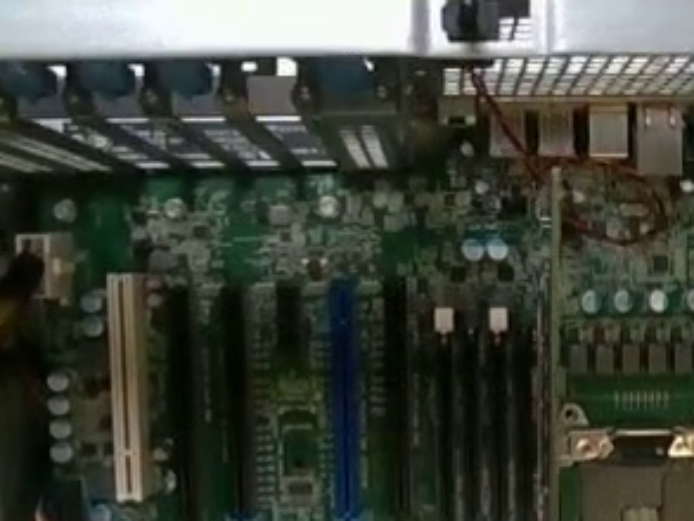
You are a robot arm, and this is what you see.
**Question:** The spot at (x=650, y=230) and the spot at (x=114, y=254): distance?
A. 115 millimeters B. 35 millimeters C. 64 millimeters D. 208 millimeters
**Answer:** D. 208 millimeters

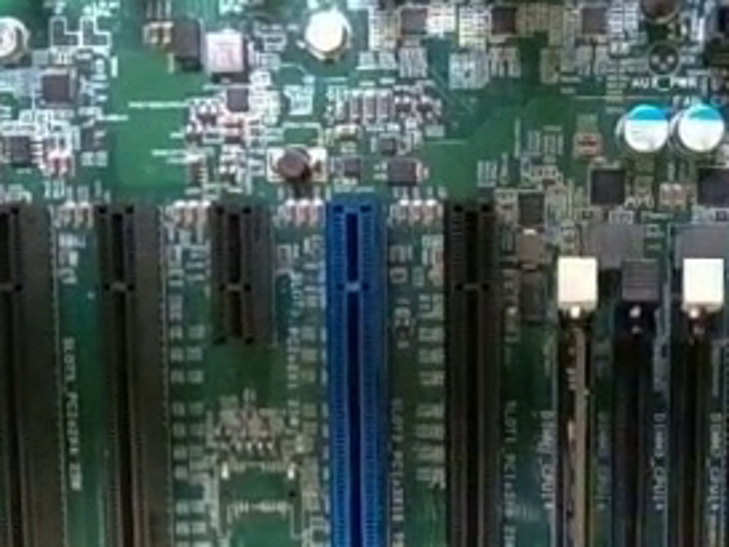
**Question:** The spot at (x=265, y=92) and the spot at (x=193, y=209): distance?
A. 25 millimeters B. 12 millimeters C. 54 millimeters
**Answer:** A. 25 millimeters

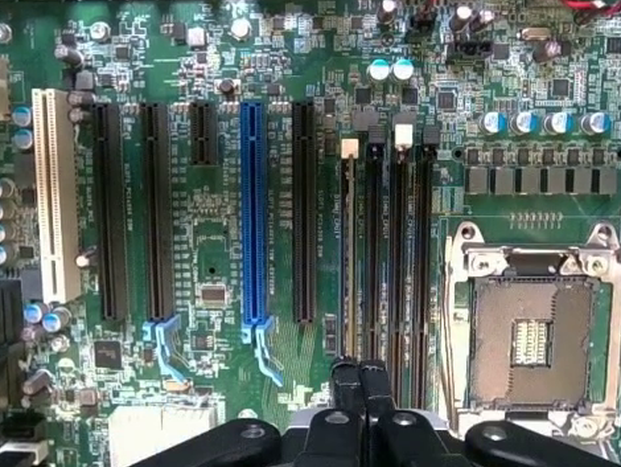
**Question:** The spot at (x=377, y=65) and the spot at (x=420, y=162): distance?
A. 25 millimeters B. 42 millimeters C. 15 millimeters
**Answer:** B. 42 millimeters

